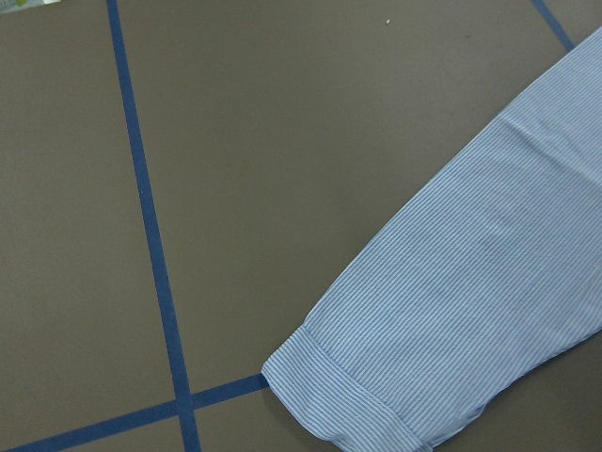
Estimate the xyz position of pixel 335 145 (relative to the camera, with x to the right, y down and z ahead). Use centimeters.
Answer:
(2.8, -6.9, 36.3)

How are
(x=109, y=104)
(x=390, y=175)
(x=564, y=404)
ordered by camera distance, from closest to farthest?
(x=564, y=404) < (x=390, y=175) < (x=109, y=104)

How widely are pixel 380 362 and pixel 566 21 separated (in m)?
0.366

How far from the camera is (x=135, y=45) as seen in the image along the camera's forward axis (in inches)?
15.92

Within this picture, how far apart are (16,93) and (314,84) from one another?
0.264 metres

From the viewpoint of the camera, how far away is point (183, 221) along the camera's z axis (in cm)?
33.9

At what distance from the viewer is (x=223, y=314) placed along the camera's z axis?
312 mm

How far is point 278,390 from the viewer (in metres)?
0.285

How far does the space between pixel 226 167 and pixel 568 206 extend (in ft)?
0.892

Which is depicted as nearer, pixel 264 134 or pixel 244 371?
pixel 244 371

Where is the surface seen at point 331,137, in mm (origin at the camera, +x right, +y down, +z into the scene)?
(25, -76, 366)

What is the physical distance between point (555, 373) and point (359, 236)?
16.2cm

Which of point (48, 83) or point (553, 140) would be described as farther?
point (48, 83)

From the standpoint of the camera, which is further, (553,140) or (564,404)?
(553,140)

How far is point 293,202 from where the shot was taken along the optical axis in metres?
0.344

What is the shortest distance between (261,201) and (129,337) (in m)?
0.138

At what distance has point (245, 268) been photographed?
0.324 metres

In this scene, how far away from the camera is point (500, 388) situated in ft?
0.947

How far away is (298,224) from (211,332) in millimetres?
102

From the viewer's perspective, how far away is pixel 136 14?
0.419 m

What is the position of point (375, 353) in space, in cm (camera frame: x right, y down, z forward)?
(5.0, 8.5, 29.8)

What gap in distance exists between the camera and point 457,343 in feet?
0.986

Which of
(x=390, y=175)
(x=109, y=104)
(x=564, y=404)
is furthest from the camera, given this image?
(x=109, y=104)
